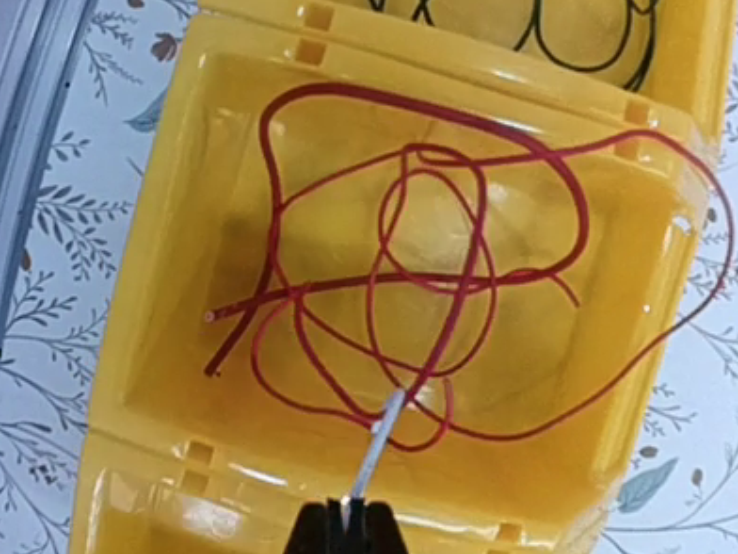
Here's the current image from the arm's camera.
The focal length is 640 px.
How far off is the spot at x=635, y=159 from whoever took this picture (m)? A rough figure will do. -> ~0.16 m
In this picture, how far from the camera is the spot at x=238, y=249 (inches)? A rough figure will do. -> ~9 in
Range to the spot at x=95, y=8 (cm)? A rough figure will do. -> ~23 cm
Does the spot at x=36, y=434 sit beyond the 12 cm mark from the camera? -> Yep
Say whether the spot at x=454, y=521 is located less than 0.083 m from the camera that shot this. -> Nope
